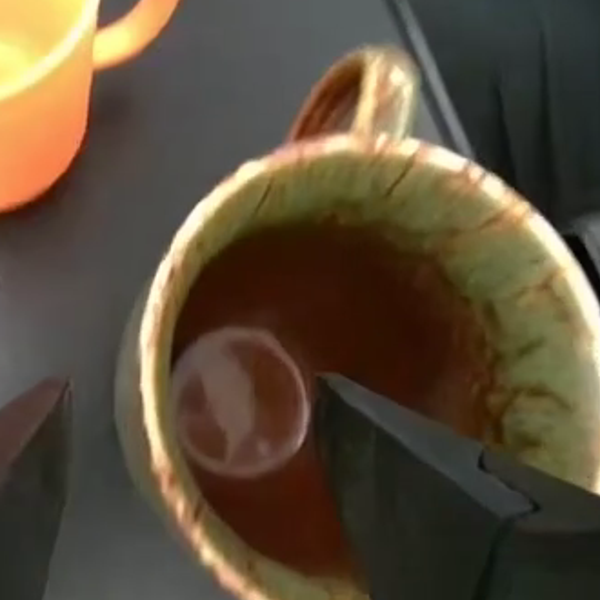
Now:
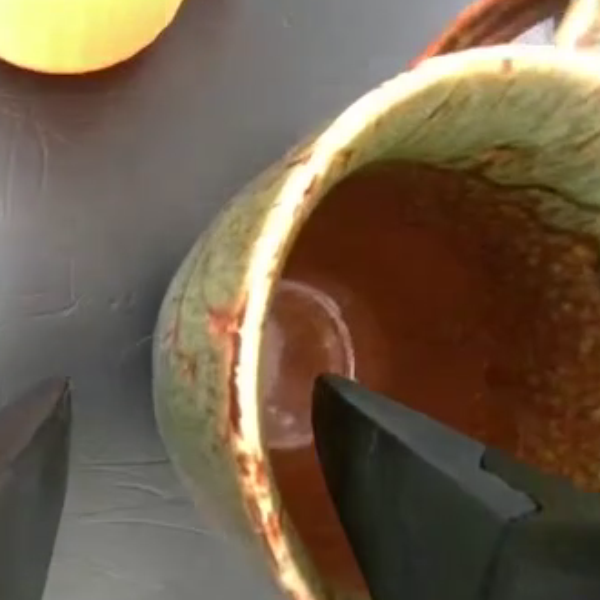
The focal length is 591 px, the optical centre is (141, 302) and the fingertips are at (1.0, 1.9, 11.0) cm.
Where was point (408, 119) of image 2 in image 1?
[244, 207]
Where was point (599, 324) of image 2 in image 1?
[457, 318]
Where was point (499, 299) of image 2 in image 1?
[390, 312]
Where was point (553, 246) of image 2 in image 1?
[408, 266]
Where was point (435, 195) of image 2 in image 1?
[311, 243]
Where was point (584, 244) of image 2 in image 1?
[426, 261]
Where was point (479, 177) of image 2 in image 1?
[333, 226]
